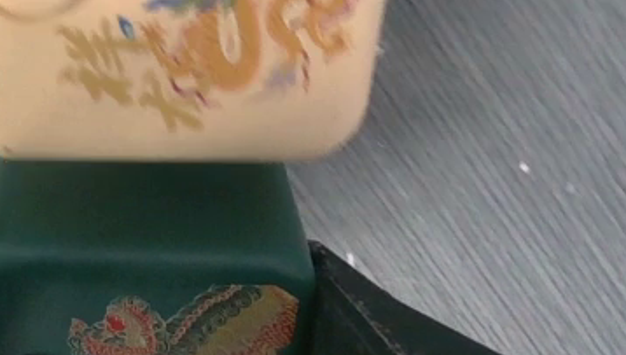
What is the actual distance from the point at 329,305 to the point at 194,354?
0.076 feet

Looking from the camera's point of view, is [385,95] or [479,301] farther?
[479,301]

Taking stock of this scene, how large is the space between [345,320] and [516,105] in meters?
0.097

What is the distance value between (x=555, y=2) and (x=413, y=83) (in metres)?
0.034

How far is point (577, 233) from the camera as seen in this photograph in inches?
7.90

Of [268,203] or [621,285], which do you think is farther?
[621,285]

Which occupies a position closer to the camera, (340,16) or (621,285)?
(340,16)

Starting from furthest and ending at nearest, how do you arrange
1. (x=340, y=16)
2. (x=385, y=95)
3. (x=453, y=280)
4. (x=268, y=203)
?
1. (x=453, y=280)
2. (x=385, y=95)
3. (x=268, y=203)
4. (x=340, y=16)

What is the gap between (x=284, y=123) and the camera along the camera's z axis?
0.105 m

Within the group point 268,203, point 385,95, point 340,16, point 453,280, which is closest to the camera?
point 340,16

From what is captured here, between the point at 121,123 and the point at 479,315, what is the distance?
140 mm

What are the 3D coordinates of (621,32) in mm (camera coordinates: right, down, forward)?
(64, -31, 177)

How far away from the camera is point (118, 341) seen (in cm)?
11.6

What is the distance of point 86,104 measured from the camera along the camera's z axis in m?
0.098

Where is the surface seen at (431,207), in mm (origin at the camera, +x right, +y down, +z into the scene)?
(28, 7, 200)

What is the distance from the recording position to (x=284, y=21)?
98mm

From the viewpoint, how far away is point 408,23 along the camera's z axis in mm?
179

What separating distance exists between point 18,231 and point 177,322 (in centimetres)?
2.8

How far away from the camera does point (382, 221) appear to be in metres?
0.203

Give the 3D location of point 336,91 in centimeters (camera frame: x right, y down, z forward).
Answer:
(0.3, -1.2, 10.4)

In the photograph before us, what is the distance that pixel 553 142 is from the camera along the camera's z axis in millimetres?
190

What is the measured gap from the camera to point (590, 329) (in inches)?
8.39
